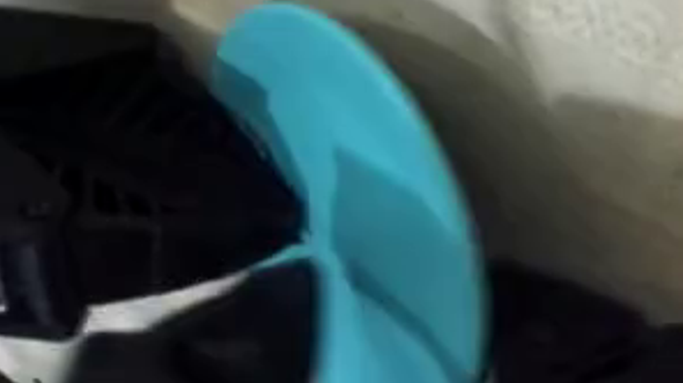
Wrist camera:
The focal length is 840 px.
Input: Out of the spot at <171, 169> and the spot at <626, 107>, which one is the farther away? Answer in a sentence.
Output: In terms of distance to the camera, between the spot at <171, 169> and the spot at <626, 107> the larger belongs to the spot at <171, 169>.
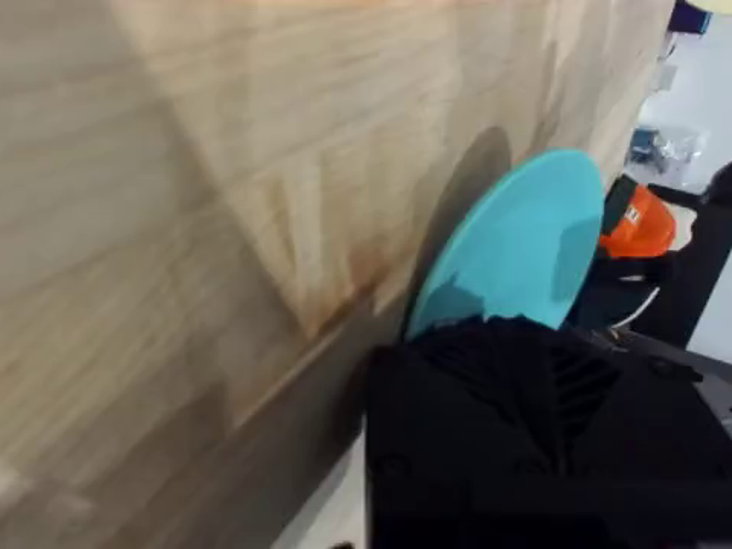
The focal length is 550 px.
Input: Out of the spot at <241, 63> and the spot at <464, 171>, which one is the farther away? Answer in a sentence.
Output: In terms of distance to the camera, between the spot at <241, 63> and the spot at <464, 171> the larger belongs to the spot at <464, 171>.
